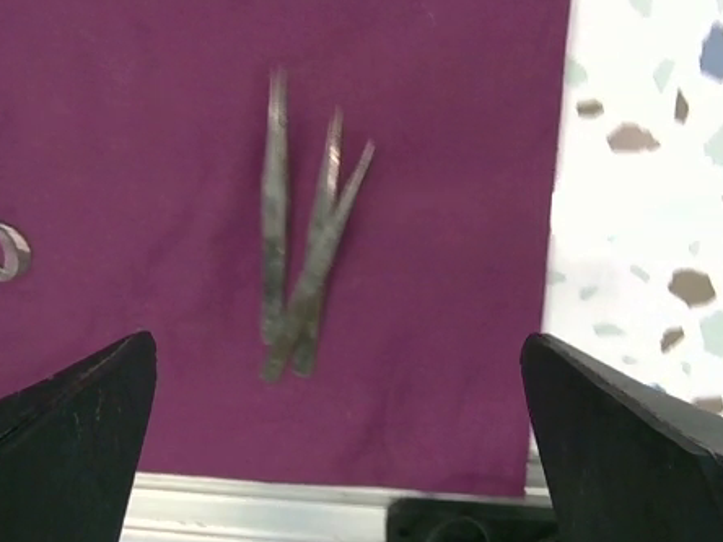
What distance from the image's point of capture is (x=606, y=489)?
10.3cm

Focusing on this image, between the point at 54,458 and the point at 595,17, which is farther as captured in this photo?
the point at 595,17

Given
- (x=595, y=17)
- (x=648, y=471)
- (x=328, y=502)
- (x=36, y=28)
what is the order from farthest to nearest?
1. (x=328, y=502)
2. (x=36, y=28)
3. (x=595, y=17)
4. (x=648, y=471)

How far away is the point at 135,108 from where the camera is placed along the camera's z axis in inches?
11.23

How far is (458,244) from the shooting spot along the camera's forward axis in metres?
0.29

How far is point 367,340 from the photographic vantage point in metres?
0.31

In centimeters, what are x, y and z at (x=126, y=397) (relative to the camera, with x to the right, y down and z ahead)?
(-4.7, 2.5, 12.7)

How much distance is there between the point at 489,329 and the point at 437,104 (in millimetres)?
106

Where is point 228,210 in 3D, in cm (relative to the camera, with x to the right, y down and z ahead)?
(-6.2, -2.8, 29.5)

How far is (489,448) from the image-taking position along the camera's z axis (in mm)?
322

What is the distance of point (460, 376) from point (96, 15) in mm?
233

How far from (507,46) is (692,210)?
4.20 inches

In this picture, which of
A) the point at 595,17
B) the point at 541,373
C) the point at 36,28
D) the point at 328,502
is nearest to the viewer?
the point at 541,373

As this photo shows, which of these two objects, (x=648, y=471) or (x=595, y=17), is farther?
(x=595, y=17)

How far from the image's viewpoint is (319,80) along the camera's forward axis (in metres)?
0.27

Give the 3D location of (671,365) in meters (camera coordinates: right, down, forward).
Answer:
(0.145, 0.044, 0.302)

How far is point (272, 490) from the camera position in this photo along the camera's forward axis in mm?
351

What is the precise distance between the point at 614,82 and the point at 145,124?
20.3cm

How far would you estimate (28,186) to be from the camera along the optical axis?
0.30 metres

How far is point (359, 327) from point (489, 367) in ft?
0.21

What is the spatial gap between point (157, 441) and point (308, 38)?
22.4cm

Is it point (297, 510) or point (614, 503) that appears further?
point (297, 510)

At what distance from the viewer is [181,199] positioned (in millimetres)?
296
